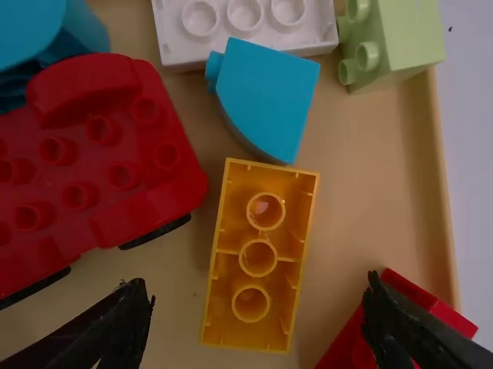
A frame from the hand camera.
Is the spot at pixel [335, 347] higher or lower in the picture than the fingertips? lower
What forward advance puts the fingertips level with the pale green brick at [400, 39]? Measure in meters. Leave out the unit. 0.038
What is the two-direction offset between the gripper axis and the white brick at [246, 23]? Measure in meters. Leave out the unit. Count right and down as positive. (-0.003, -0.079)
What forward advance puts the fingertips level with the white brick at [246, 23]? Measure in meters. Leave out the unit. 0.058
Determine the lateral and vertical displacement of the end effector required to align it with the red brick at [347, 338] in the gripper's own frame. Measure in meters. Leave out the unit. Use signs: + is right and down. (0.039, 0.041)
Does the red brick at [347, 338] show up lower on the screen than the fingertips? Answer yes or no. yes
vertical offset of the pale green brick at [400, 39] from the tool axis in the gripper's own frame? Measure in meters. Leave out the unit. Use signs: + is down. -0.073
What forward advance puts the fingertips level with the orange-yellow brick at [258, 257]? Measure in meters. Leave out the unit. 0.017
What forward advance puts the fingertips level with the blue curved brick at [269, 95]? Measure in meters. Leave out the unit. 0.028
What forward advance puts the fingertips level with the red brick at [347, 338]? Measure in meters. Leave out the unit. 0.016
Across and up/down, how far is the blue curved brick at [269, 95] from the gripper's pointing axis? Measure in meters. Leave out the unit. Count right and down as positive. (0.005, -0.057)
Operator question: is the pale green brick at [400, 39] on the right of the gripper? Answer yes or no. yes
